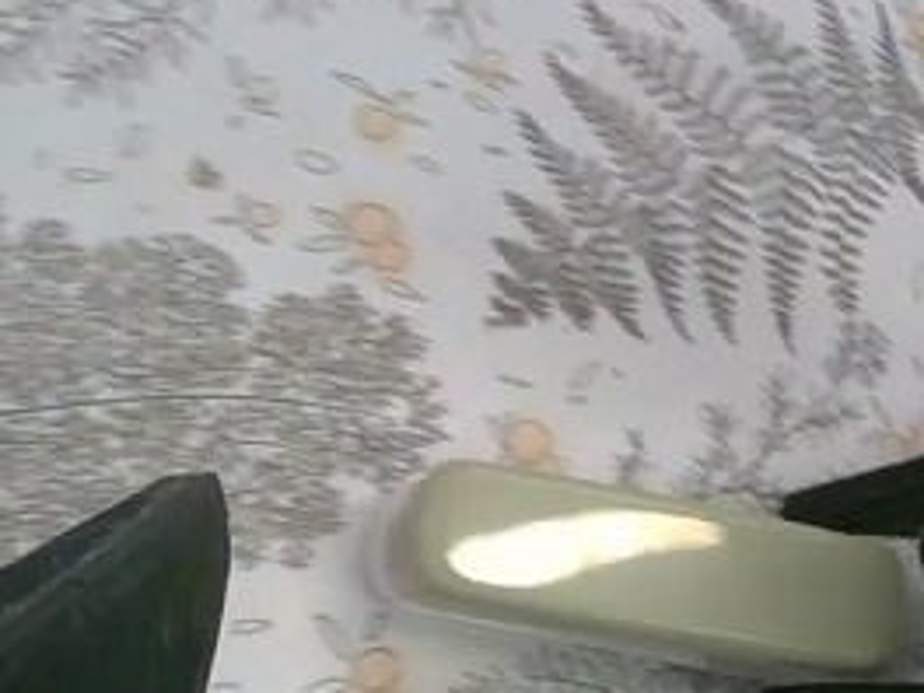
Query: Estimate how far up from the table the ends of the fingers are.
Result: around 14.6 cm
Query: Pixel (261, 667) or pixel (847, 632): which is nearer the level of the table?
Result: pixel (261, 667)
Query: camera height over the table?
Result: around 27.9 cm
